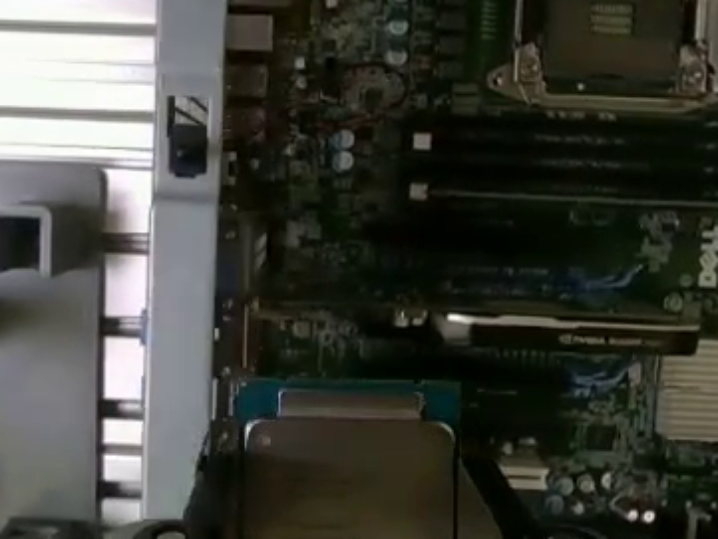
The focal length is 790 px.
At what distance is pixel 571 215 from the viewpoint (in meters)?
0.35

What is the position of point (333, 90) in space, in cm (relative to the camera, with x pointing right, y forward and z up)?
(-1.1, 33.6, 7.7)

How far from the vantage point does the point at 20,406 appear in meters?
0.36

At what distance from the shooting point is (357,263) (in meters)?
0.35

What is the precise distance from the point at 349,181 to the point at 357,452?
0.20 m

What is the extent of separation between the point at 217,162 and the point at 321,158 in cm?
15.2

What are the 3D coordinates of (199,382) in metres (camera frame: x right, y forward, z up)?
(-0.040, 0.194, -0.028)

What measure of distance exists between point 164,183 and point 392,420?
0.08 m

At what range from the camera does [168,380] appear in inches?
7.60

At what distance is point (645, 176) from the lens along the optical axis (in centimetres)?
35.0

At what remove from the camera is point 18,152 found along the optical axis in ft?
1.16

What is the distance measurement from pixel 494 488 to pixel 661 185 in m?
0.25

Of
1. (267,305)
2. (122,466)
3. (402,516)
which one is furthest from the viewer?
(122,466)

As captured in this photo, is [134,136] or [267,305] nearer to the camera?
[267,305]

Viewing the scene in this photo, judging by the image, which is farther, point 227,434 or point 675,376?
point 675,376

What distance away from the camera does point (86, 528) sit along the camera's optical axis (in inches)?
14.46

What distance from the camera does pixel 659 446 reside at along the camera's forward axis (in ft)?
1.19

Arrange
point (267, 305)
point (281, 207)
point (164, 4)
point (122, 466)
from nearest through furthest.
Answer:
point (164, 4), point (267, 305), point (281, 207), point (122, 466)

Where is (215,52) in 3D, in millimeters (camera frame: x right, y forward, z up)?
(-35, 186, 52)

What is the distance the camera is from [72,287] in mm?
356

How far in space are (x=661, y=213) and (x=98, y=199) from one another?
9.90 inches

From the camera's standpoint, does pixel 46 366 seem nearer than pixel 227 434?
No

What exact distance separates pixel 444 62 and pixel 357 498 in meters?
0.23
